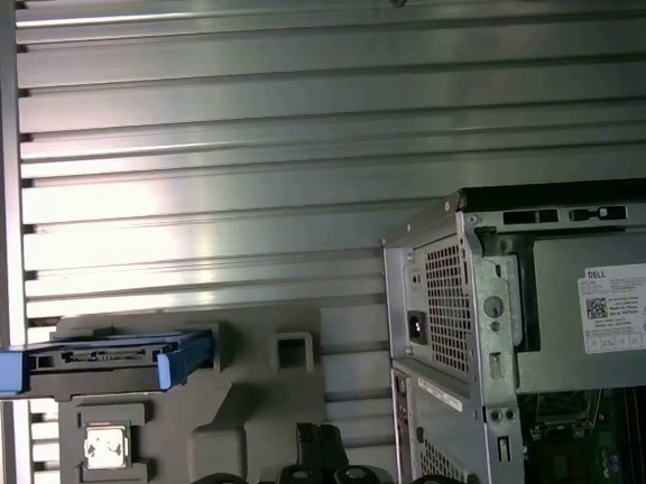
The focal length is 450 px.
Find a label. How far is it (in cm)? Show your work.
Pixel: (615, 308)
Opposite edges: (612, 265), (618, 351)
Apparent size = √((618 − 612)² + (351 − 265)²) = 86 px
Actual size ≈ 4.3 cm
Distance = focal length × actual size / apparent size = 450 × 4.3 / 86 = 22.5 cm
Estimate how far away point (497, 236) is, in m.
0.21
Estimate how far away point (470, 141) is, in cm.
38.4
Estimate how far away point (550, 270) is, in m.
0.22
